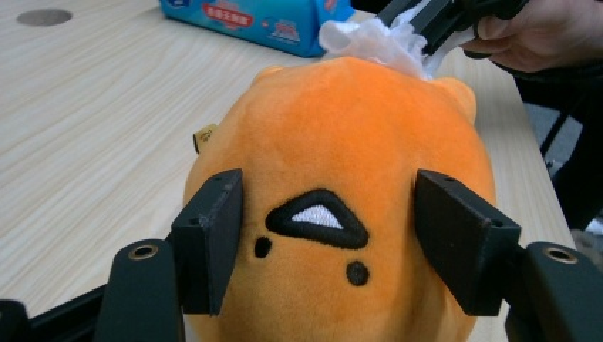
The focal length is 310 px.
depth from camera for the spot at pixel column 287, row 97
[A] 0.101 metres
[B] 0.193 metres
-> A
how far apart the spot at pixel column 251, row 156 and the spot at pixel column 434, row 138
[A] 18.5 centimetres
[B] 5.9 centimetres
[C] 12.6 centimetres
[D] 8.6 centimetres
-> B
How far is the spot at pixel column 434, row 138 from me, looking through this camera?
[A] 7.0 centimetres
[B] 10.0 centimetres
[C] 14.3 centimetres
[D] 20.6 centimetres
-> B
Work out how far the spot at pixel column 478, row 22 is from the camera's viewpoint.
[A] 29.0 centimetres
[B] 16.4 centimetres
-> B
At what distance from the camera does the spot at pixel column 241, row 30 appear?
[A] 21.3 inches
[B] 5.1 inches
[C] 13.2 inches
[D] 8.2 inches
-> C
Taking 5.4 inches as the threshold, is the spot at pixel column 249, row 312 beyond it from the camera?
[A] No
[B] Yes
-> A
